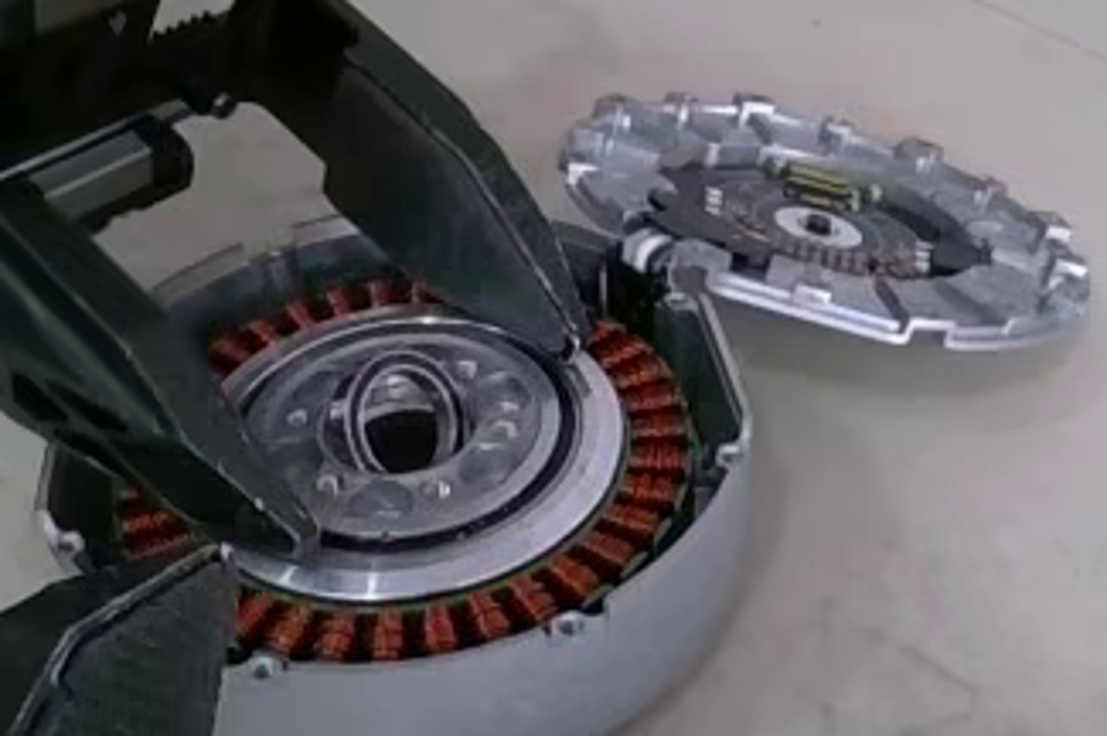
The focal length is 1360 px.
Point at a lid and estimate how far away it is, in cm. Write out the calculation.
Location: (812, 219)
Opposite edges: (562, 150), (1088, 291)
Size in the image = √((1088 - 562)² + (291 - 150)²) = 545 px
Actual size ≈ 9.2 cm
Depth = focal length · actual size / size in the image = 1360 · 9.2 / 545 = 23.0 cm
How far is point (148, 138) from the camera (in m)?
0.185
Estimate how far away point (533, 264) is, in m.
0.183
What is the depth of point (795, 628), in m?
0.188
